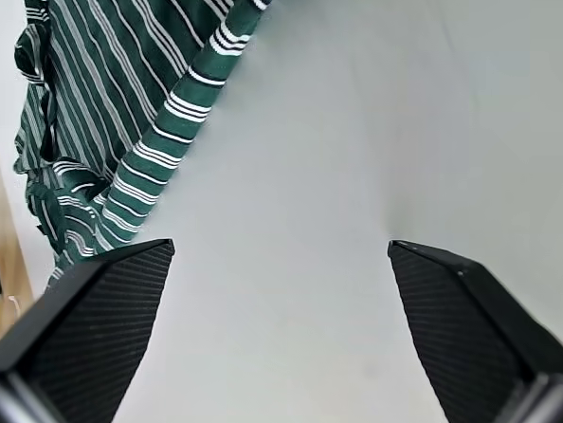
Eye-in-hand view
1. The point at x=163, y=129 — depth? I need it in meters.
About 0.150 meters
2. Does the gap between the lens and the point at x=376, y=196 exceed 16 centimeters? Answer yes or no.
No
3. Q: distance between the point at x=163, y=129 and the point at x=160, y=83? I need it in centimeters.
About 4.9 centimeters
